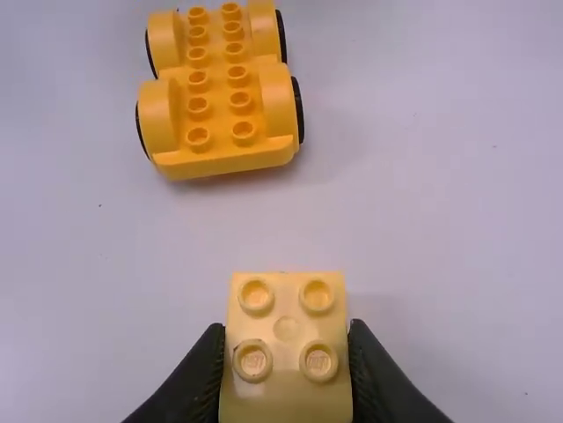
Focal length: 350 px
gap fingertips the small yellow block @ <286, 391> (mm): 15
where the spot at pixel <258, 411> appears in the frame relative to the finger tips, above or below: below
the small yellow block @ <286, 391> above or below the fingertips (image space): below
